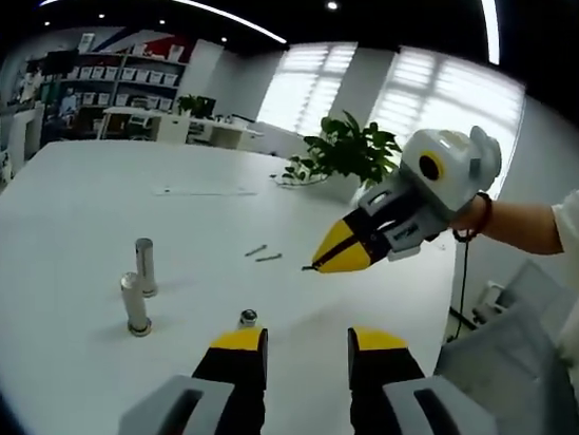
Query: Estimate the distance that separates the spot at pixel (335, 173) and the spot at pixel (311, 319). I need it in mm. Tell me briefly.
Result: The distance from the spot at pixel (335, 173) to the spot at pixel (311, 319) is 668 mm.
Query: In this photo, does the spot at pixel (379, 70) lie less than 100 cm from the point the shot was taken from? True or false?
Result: false
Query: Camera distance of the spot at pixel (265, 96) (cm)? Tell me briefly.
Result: Looking through the camera, the spot at pixel (265, 96) is about 392.7 cm away.
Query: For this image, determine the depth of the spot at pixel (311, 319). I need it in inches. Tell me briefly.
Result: The camera sees the spot at pixel (311, 319) at a depth of 10.3 in.
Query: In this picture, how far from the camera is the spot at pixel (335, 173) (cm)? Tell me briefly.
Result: The distance from the camera to the spot at pixel (335, 173) is 84.0 cm.
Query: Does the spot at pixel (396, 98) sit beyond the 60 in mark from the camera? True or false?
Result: true
